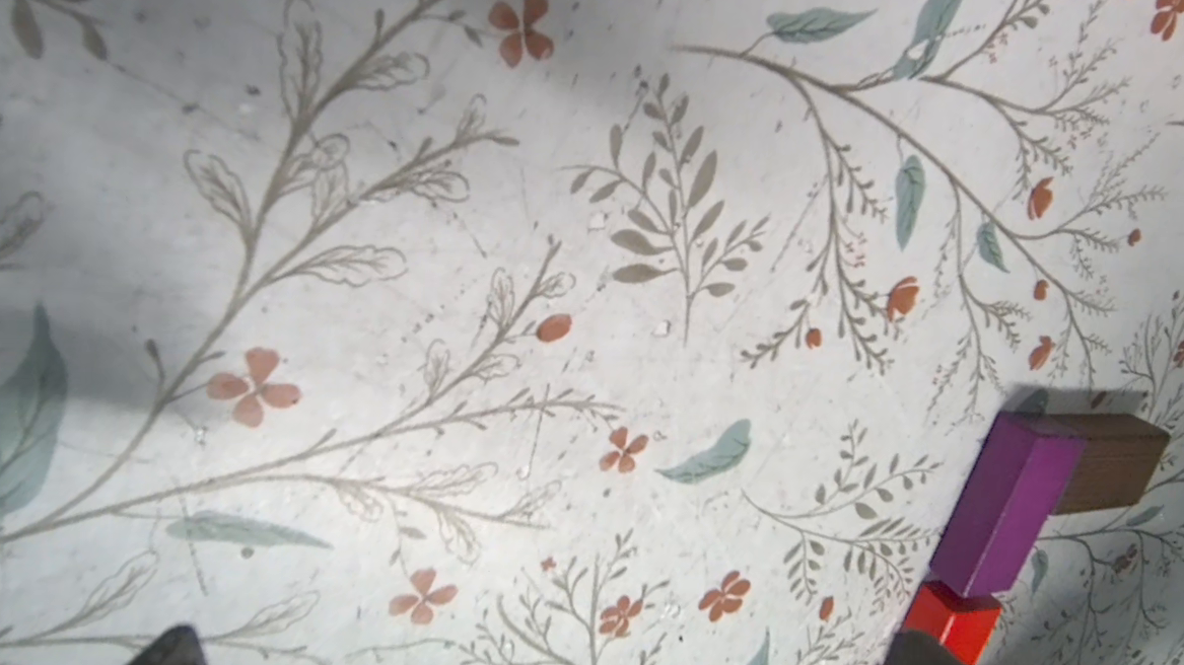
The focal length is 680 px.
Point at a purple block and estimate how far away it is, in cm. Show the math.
Location: (1028, 458)
Opposite edges: (966, 597), (1045, 419)
Apparent span = sqrt((1045 - 966)^2 + (597 - 419)^2) = 195 px
Actual span: about 6.1 cm
Distance from the camera = focal length * actual span / apparent span = 680 * 6.1 / 195 = 21.3 cm
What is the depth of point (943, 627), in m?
0.23
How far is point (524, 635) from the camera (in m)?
0.17
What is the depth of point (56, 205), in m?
0.10
